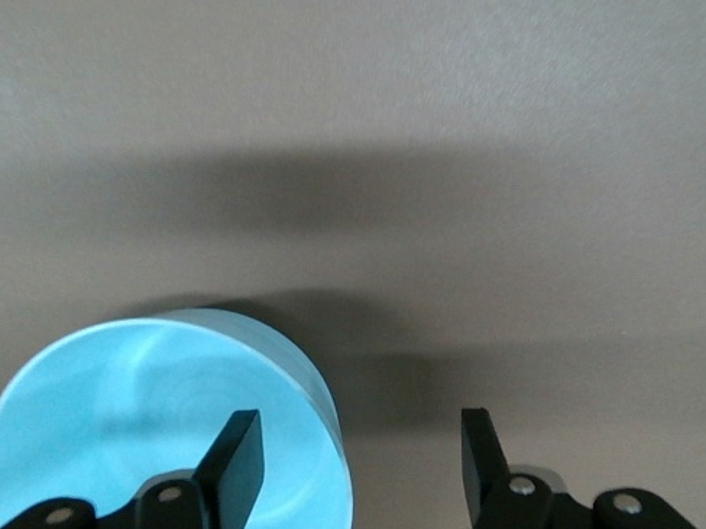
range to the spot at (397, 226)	0.203 m
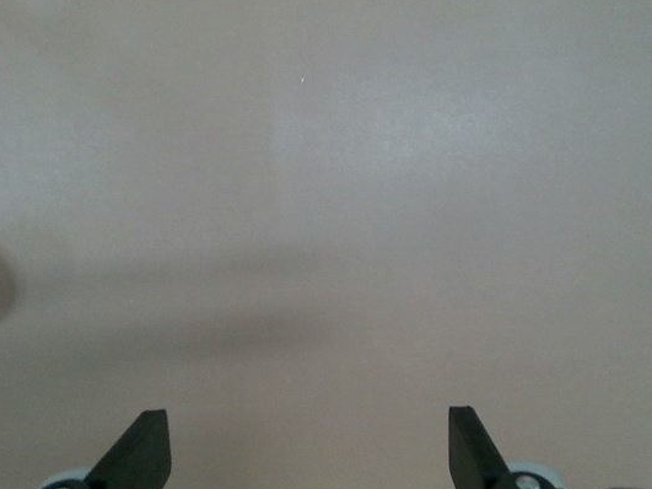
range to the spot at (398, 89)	0.607 m
